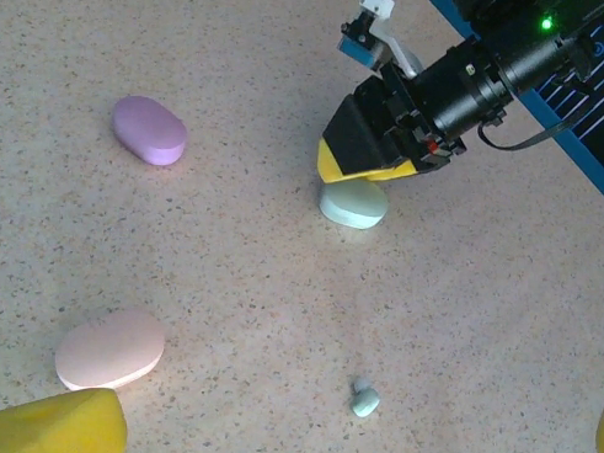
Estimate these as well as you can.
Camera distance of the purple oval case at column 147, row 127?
The range from the camera to the purple oval case at column 147, row 127 is 36.4 cm.
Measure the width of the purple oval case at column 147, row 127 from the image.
The estimated width of the purple oval case at column 147, row 127 is 6.1 cm.
